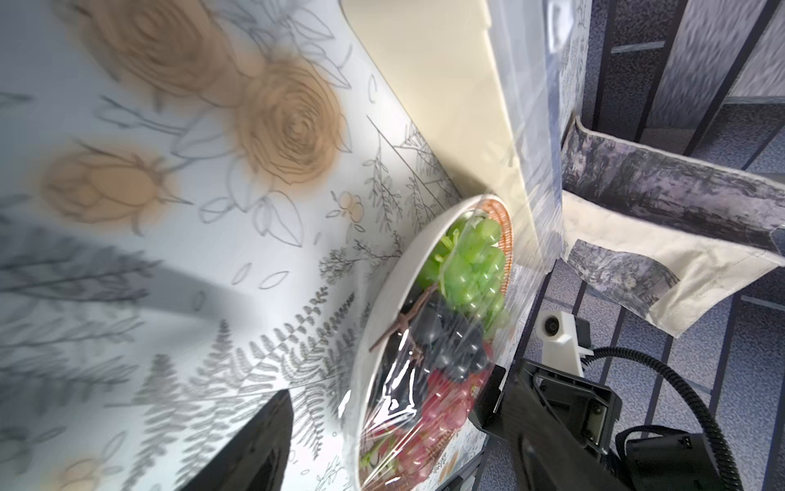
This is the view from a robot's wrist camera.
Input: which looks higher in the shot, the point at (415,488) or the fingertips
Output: the fingertips
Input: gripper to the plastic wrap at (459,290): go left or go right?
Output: right
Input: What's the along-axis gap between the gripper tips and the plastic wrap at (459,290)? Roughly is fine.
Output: 0.08 meters
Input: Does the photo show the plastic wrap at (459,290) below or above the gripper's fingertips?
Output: above
